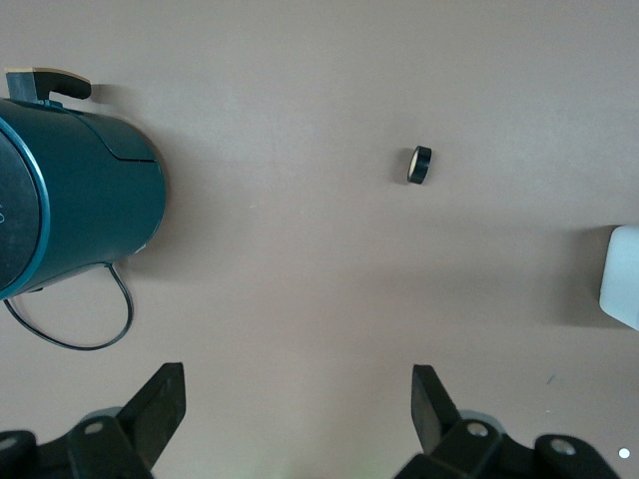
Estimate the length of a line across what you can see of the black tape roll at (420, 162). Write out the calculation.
Physical span ≈ 5.1 cm
Edges: (415, 183), (424, 147)
Span in the image = sqrt((424 - 415)^2 + (183 - 147)^2) = 37 px
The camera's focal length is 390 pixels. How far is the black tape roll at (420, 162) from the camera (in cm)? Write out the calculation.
Distance from the camera = focal length * physical span / span in the image = 390 * 5.1 / 37 = 53.8 cm
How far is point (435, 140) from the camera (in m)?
0.581
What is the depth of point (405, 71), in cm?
56.5
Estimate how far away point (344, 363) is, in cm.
65.3
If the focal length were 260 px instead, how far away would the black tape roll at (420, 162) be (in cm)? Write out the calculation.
Distance from the camera = focal length * physical span / span in the image = 260 * 5.1 / 37 = 35.8 cm
